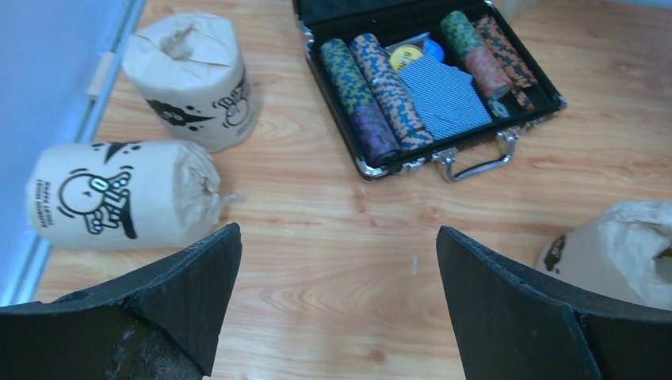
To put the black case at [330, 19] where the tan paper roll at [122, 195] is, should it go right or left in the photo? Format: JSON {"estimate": "left"}
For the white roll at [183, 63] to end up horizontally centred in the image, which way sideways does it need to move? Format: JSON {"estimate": "right"}
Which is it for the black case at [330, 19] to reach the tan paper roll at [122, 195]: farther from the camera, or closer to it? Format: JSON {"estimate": "closer"}
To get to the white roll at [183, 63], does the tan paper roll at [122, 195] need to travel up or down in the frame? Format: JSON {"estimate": "up"}
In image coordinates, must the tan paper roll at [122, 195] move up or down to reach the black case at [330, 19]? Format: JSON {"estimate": "up"}
